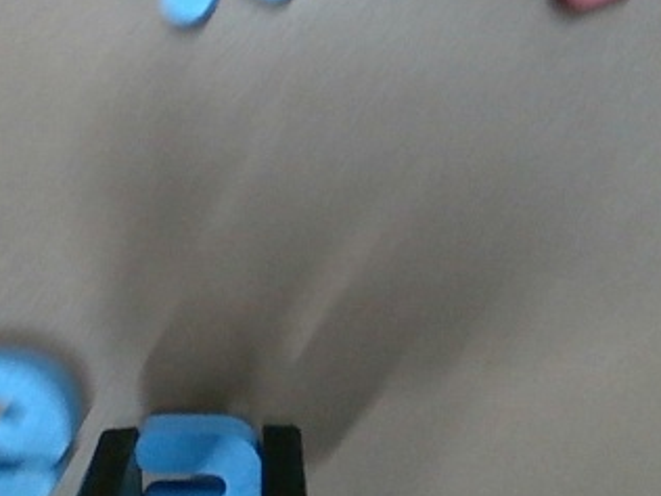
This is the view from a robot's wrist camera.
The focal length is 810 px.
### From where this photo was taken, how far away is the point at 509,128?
158 mm

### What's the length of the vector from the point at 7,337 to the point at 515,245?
104 mm

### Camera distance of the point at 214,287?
162 mm

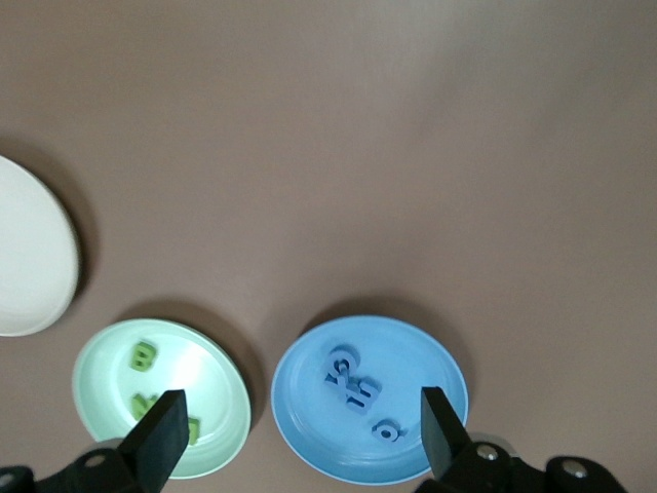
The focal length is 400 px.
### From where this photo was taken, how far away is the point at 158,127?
368 mm

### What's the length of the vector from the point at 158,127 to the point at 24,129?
137 mm

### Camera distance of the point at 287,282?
396 mm

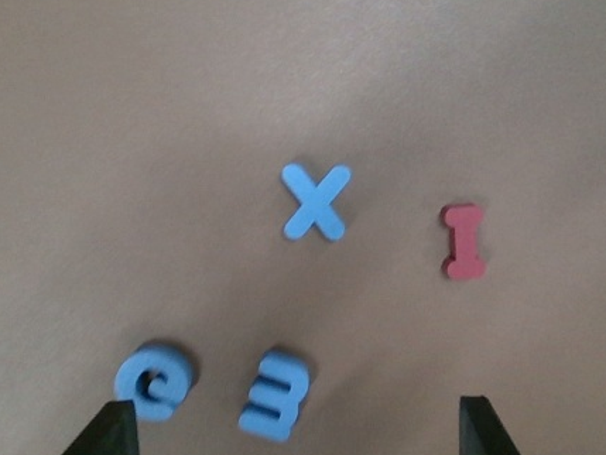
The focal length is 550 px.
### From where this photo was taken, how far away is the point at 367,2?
222 mm

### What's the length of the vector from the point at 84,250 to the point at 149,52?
89 mm

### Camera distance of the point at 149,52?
227 mm

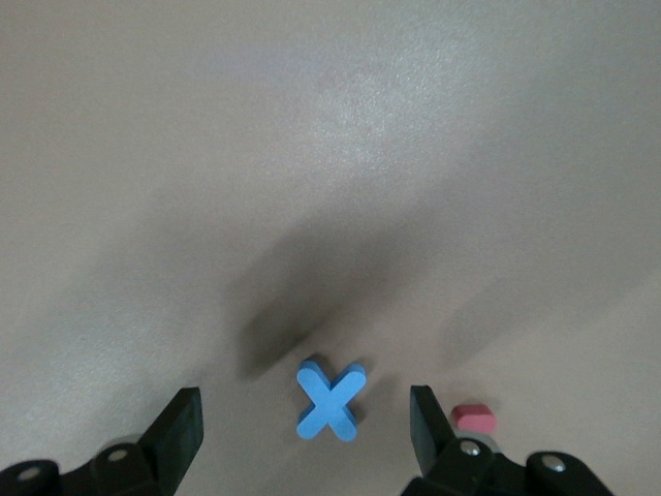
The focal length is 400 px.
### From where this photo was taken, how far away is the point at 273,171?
160 mm

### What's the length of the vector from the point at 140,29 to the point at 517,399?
218 mm

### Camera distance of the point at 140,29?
152 mm

